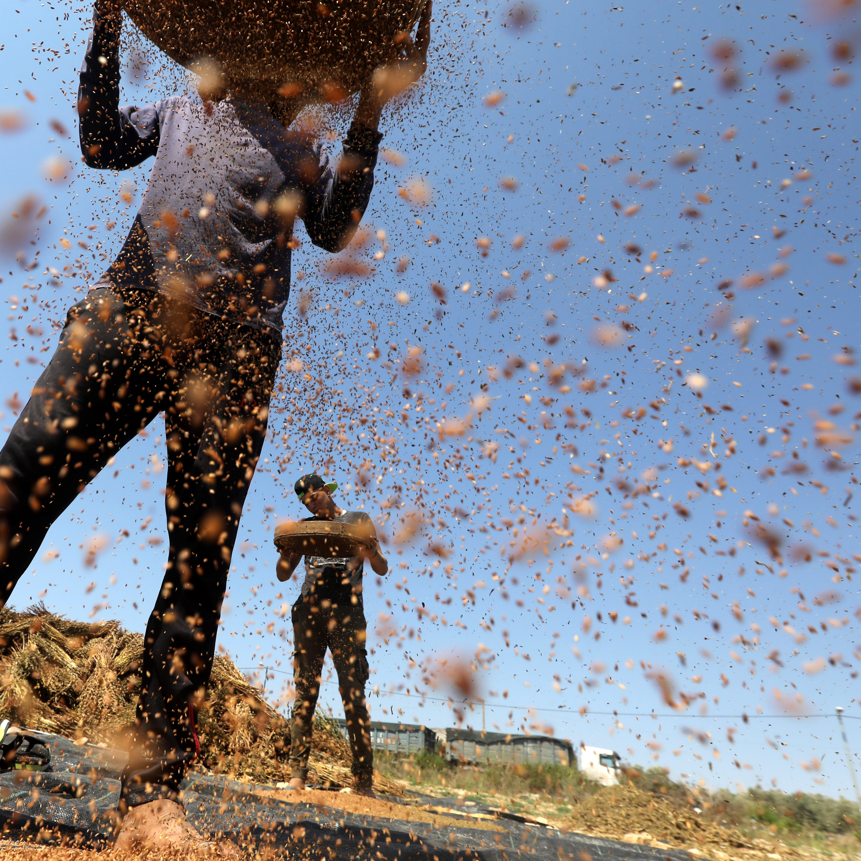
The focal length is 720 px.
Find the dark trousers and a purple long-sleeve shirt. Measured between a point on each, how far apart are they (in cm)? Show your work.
Dark trousers: pixel (52, 471), depth ≈ 116.7 cm
Purple long-sleeve shirt: pixel (218, 190), depth ≈ 132.2 cm
Difference in the image plane ≈ 56.3 cm
Depth difference = 132.2 - 116.7 = 15.5 cm
Straight-line distance = √(difference in the image plane² + depth difference²) = √(56.3² + 15.5²) = 58.4 cm
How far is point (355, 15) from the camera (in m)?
1.285
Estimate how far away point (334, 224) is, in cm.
142.3
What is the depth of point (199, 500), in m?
1.239
